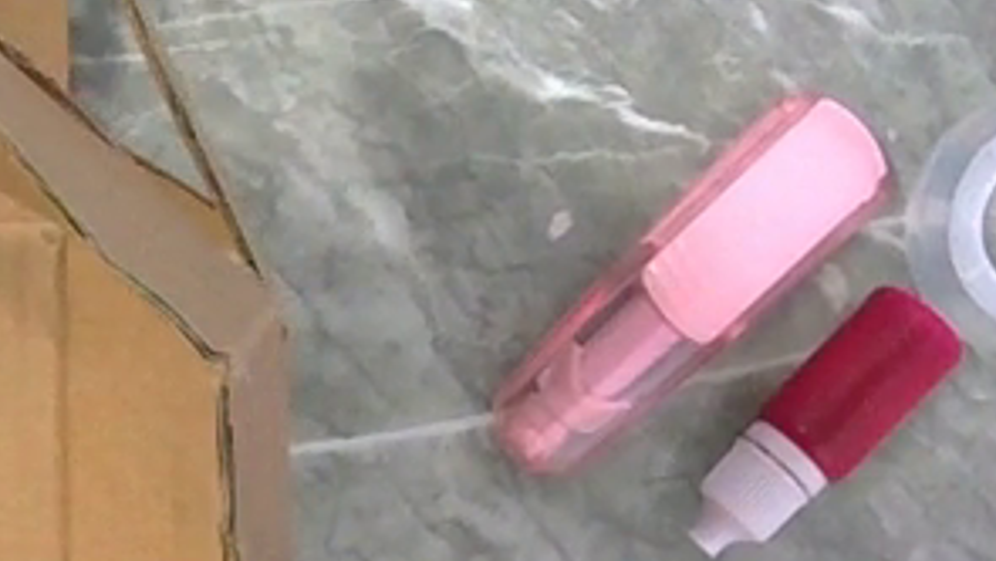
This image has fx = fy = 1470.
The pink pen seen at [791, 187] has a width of 2.5 centimetres.
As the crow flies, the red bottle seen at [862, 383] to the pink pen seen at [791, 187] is 3.8 centimetres.
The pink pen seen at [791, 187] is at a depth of 26.2 centimetres.
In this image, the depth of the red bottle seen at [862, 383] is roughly 26.5 centimetres.
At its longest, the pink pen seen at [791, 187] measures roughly 8.6 centimetres.
